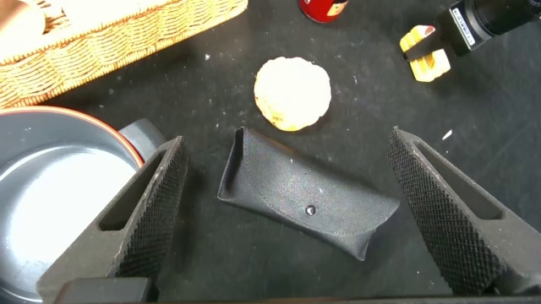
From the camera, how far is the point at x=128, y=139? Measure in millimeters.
The camera is 198 mm from the point at x=128, y=139.
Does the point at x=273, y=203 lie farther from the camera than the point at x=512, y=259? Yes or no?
Yes.
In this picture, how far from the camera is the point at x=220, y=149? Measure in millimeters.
About 272 mm from the camera.
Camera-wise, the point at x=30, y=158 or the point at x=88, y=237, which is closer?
Should be the point at x=88, y=237.
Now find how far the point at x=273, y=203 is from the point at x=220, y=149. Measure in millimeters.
I get 76 mm.
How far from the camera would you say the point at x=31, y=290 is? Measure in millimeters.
207 mm, roughly.
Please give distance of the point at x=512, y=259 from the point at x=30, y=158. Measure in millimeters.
My estimate is 301 mm.
